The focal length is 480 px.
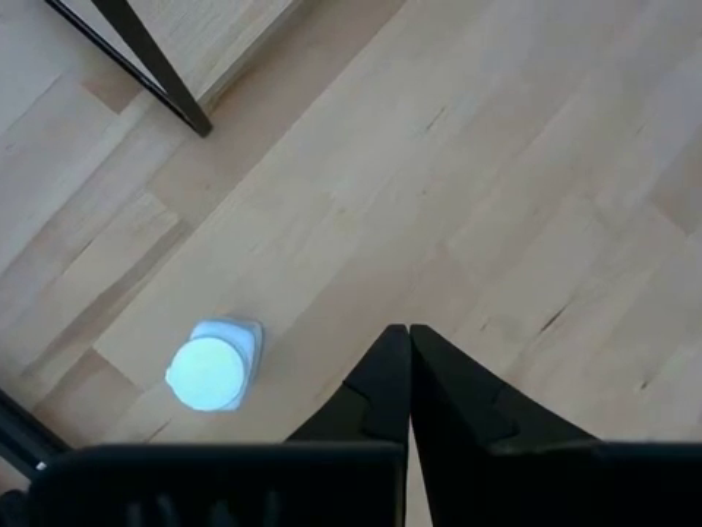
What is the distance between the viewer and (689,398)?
1.179 ft

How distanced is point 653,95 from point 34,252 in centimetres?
47.7

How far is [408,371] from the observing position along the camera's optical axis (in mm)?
82

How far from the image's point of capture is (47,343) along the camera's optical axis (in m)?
0.328

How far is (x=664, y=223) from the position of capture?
36.4 centimetres

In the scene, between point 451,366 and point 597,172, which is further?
point 597,172

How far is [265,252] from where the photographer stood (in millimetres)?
341

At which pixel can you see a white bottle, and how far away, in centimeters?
(212, 371), 25.2 centimeters

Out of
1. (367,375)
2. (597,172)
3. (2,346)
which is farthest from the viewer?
(597,172)

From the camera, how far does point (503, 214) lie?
1.164 feet

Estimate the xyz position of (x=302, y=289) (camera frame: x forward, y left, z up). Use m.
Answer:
(0.342, 0.035, -0.019)

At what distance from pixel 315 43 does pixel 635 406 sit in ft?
1.202

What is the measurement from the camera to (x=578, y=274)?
357mm

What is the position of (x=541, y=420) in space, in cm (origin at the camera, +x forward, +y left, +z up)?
(6.2, -2.5, -2.1)

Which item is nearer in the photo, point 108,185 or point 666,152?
point 108,185

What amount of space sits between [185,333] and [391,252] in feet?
0.517

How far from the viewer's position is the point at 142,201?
33.7cm

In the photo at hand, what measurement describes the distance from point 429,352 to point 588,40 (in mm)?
379
